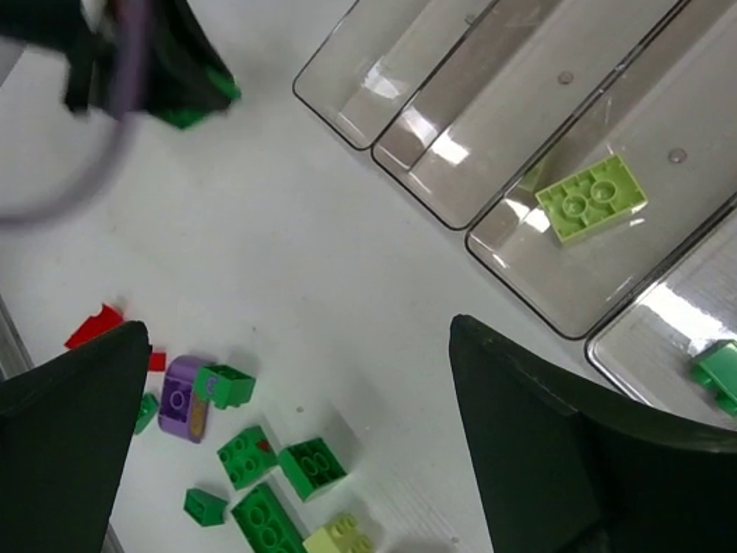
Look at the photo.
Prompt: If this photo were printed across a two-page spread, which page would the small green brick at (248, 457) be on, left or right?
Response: Left

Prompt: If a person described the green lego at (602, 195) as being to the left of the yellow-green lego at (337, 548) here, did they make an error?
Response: Yes

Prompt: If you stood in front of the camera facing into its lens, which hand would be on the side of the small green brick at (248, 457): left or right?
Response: Right

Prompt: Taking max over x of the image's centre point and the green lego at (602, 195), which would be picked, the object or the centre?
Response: The object

